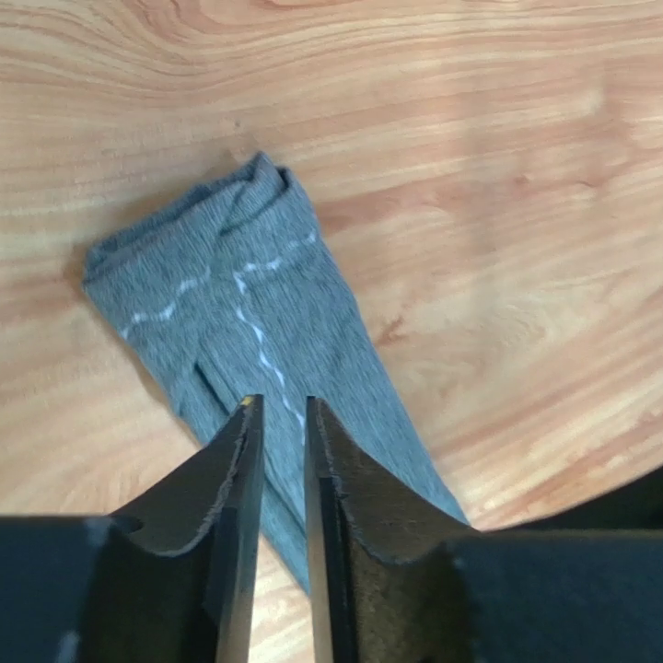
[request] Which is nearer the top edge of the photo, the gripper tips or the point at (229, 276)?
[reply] The point at (229, 276)
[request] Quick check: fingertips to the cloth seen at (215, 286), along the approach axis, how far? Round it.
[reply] ~8 cm
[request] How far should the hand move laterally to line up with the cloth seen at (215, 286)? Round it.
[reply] Left by 3 cm
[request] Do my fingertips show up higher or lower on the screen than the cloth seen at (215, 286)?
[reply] Lower
